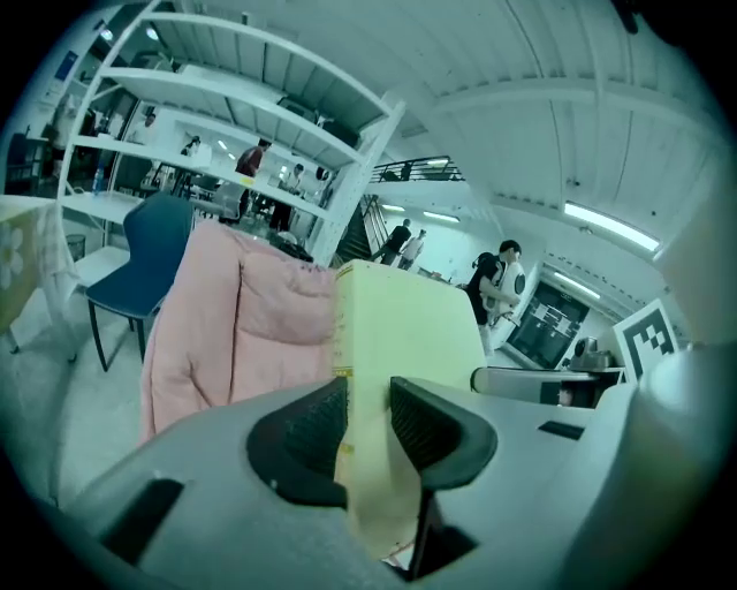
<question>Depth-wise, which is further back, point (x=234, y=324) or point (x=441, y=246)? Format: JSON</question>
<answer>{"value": "point (x=441, y=246)"}</answer>
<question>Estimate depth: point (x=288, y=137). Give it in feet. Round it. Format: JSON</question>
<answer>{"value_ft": 3}</answer>
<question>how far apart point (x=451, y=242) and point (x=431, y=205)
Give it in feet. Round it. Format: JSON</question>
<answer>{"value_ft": 4}</answer>
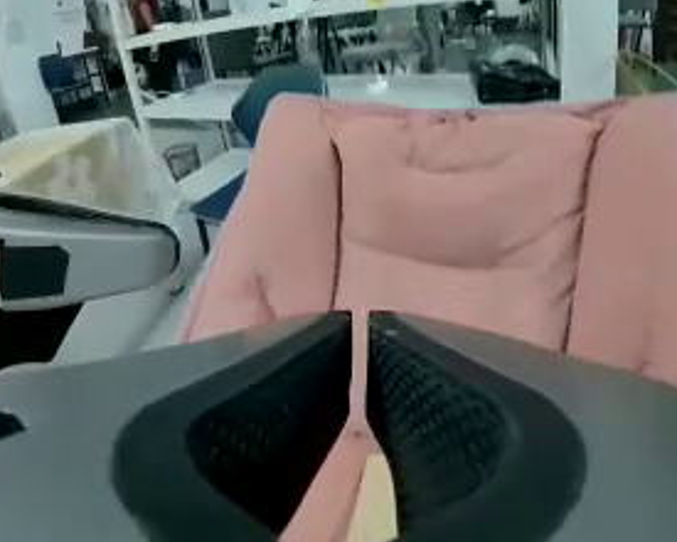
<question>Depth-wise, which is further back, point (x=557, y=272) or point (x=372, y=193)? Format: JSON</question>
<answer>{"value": "point (x=372, y=193)"}</answer>
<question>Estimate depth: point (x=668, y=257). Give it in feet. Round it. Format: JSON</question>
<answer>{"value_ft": 1}</answer>
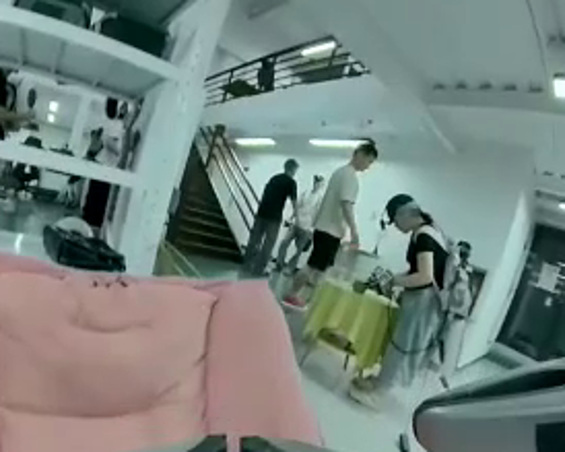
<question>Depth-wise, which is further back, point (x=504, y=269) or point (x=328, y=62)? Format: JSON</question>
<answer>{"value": "point (x=328, y=62)"}</answer>
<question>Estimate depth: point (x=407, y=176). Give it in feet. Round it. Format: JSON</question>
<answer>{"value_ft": 13}</answer>
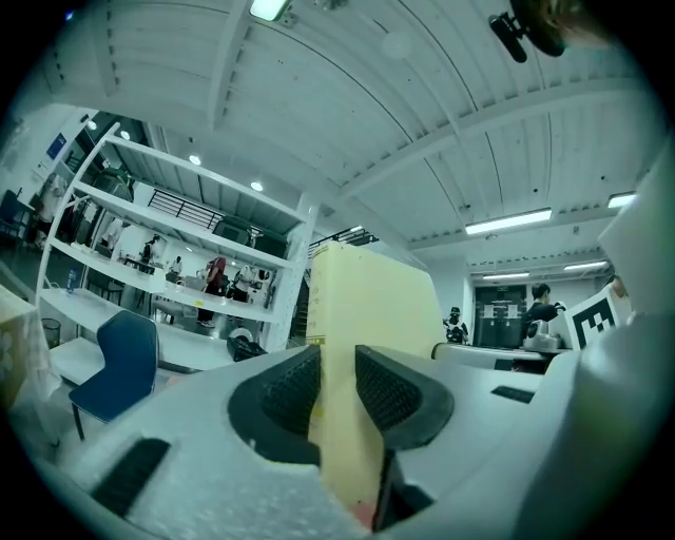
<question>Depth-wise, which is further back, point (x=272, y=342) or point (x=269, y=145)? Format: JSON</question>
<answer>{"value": "point (x=269, y=145)"}</answer>
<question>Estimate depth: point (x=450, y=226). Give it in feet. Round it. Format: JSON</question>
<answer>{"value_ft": 8}</answer>
